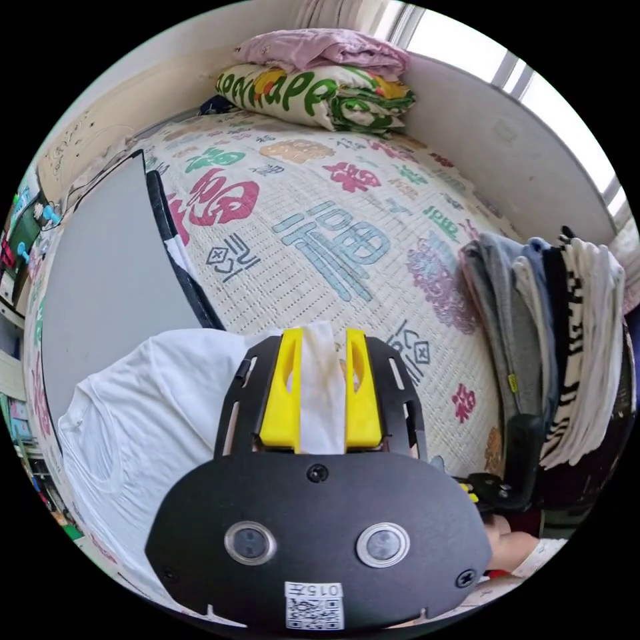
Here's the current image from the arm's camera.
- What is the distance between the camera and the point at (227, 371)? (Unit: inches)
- 7.1 in
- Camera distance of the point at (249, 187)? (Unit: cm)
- 29.7 cm
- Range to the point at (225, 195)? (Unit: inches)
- 11.0 in
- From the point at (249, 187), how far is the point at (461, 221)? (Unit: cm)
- 56.6 cm
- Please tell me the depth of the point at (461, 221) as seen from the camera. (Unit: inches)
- 16.2 in
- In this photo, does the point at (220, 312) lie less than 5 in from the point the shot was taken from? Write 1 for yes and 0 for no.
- 0
